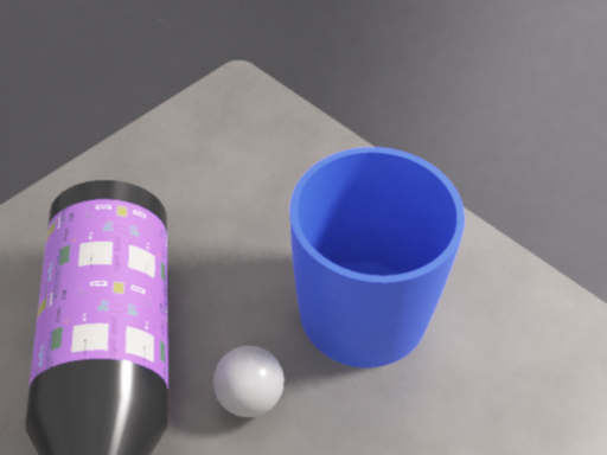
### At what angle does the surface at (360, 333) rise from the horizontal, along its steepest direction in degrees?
86

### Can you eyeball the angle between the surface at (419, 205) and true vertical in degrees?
3

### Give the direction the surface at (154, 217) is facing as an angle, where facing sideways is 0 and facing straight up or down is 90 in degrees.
29

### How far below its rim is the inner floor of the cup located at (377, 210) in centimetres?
9.4

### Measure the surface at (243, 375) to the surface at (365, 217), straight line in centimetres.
12.3

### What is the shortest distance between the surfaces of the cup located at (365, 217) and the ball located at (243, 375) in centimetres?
2.8

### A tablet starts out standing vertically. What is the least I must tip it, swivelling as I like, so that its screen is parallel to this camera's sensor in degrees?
52

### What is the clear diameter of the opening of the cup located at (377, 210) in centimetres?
8.2

